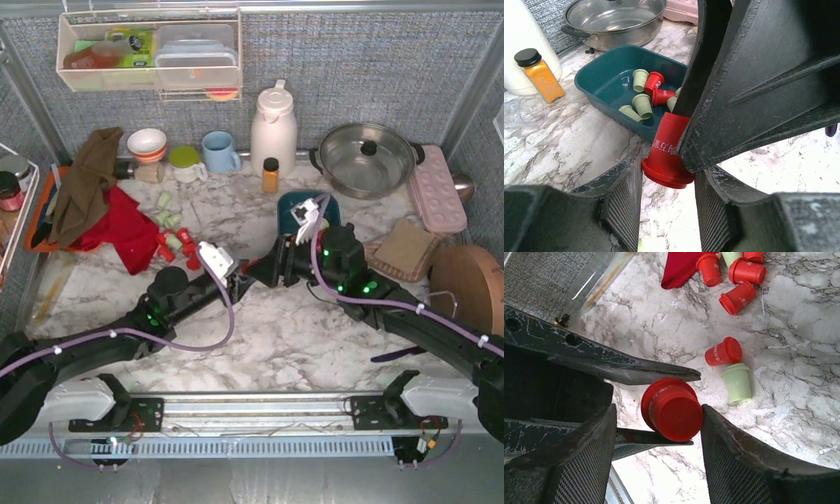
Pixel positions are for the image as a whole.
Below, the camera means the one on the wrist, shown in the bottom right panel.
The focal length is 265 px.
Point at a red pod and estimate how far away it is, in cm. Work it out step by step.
Pixel: (724, 350)
Edges: (705, 354), (741, 348)
Span in the image = √((741 - 705)² + (354 - 348)²) = 36 px
Physical span ≈ 4.8 cm
Depth = focal length · physical span / span in the image = 265 · 4.8 / 36 = 35.3 cm
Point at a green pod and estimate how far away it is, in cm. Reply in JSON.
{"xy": [736, 384], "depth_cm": 31.5}
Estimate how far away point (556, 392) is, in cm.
17.4
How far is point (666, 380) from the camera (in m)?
0.16
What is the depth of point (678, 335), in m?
0.43
